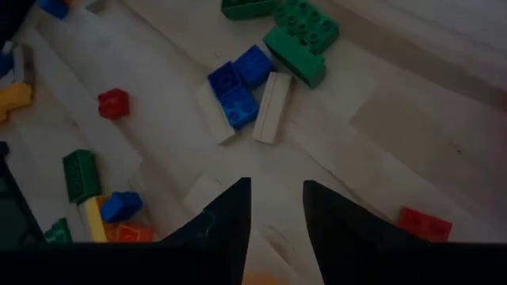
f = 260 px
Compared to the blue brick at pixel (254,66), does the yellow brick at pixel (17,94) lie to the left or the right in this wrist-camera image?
left
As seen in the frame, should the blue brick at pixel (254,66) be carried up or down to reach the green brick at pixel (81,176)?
down
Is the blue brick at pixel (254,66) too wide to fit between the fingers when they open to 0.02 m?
yes
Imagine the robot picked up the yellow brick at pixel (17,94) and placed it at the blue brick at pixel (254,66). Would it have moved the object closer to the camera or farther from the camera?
closer
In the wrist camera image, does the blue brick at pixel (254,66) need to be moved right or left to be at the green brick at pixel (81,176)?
left
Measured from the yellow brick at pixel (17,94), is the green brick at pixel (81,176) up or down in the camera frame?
down
